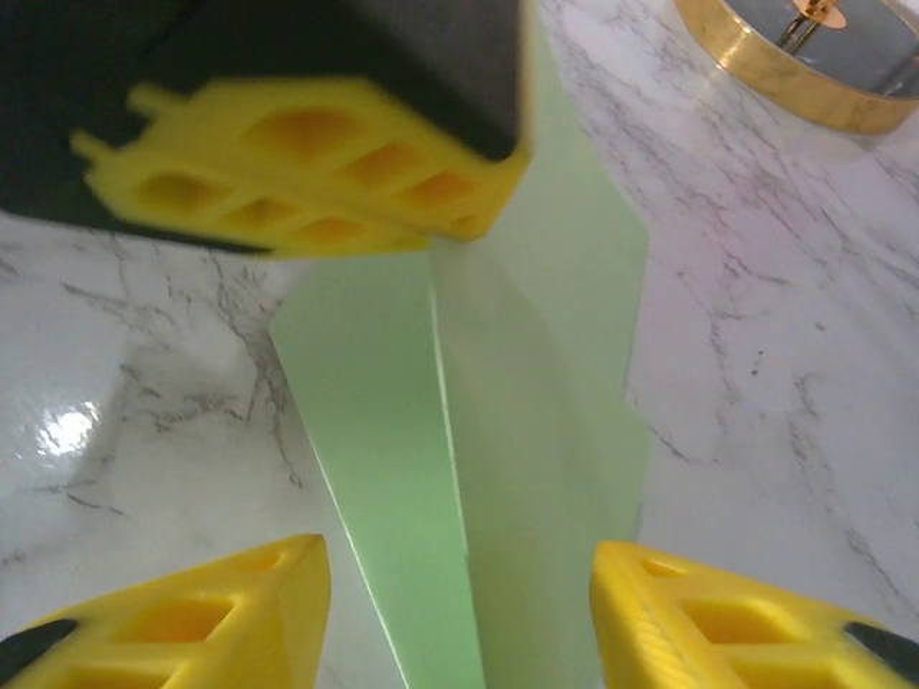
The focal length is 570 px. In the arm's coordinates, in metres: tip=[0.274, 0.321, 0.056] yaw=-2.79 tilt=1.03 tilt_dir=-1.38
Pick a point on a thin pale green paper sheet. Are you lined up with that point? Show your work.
Thin pale green paper sheet: pixel (537, 300)
Going straight down, the gripper lands at: (415, 607)
Offset right in the picture ≈ 0.035 m
Offset up in the picture ≈ 0.093 m
Picture right, in the arm's axes = (cos(yaw), sin(yaw)) = (cos(-2.79), sin(-2.79)) = (-0.939, -0.344)
Picture up, in the arm's axes = (-sin(yaw), cos(yaw)) = (0.344, -0.939)
Move = offset right × picture right + offset up × picture up = 0.035 × (-0.939, -0.344) + 0.093 × (0.344, -0.939) = (-0.001, -0.099) m
Goal = tip + move = (0.274, 0.321) + (-0.001, -0.099) = (0.273, 0.222) m
Length of the move = √((-0.001)² + (-0.099)²) = 0.099 m
Lined up (within 0.02 m)? 0.099 ≥ 0.02, so no
